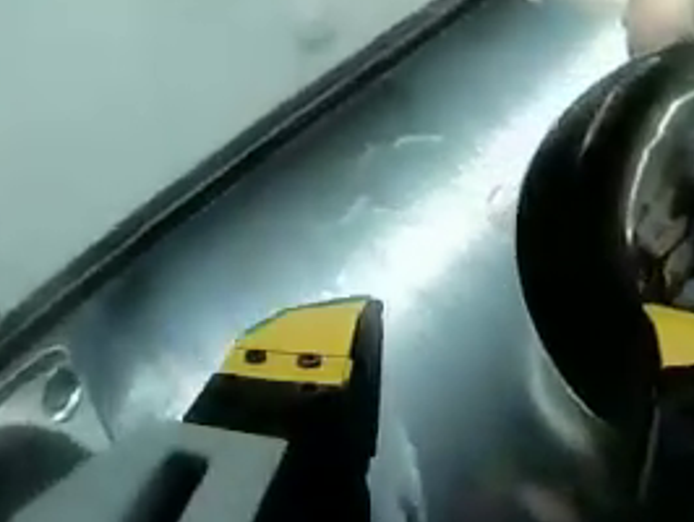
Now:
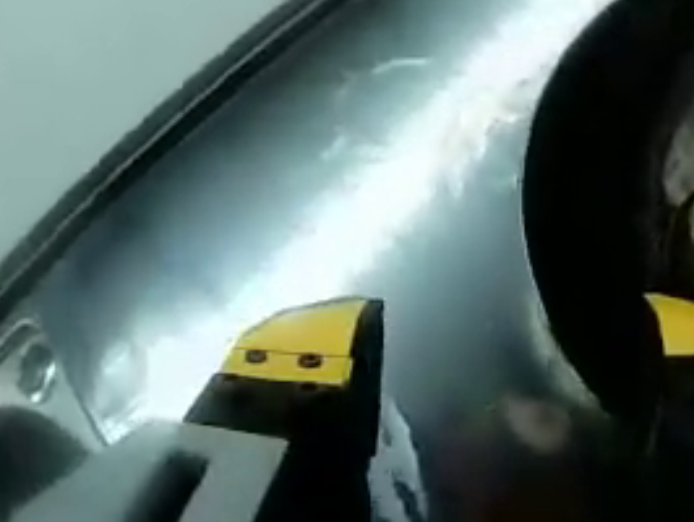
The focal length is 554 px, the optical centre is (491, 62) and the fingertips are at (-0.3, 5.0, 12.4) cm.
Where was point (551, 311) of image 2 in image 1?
[548, 347]
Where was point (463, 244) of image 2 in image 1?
[473, 300]
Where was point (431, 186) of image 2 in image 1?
[446, 248]
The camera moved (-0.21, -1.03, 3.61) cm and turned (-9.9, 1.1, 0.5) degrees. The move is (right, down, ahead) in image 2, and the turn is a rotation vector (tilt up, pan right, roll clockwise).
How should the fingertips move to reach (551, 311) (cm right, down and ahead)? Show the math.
Same point in image 1: (548, 347)
Lens distortion: too large to triangulate
Estimated depth ≈ 13.5 cm
Right of the camera ≈ 1.6 cm
Down from the camera ≈ 6.6 cm
From the fingertips = (right, down, depth) − fingertips = (1.6, 6.6, 13.5) − (-0.3, 5.0, 12.4) = (1.9, 1.6, 1.1) cm
If I closed now, would that point be between the fingertips? maybe
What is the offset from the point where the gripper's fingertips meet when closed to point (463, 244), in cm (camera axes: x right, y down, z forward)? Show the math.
Same point in image 1: (473, 300)
Lens distortion: too large to triangulate
Estimated depth ≈ 24.1 cm
Right of the camera ≈ -1.3 cm
Down from the camera ≈ 8.2 cm
From the fingertips = (right, down, depth) − fingertips = (-1.3, 8.2, 24.1) − (-0.3, 5.0, 12.4) = (-1.0, 3.2, 11.7) cm
If I closed now, would that point be between the fingertips? no
